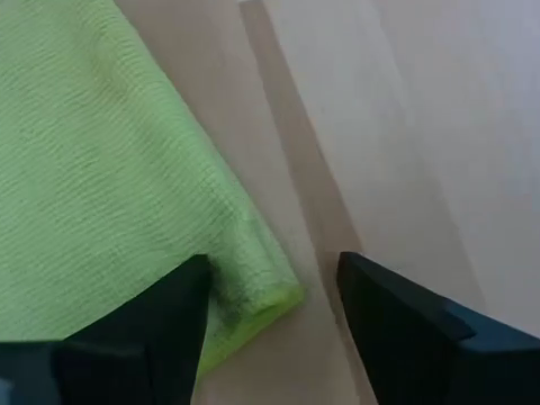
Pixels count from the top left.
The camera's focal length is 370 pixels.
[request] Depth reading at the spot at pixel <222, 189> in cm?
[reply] About 10.8 centimeters
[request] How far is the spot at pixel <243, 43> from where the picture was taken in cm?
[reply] About 12.6 centimeters
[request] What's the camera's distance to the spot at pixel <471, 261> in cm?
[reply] About 11.3 centimeters
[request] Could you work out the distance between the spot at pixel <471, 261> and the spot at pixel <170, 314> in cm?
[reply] About 9.1 centimeters
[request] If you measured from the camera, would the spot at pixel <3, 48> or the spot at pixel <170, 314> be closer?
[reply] The spot at pixel <170, 314>
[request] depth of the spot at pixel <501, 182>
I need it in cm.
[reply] About 11.6 centimeters
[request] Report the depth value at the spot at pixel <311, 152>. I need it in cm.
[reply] About 11.9 centimeters
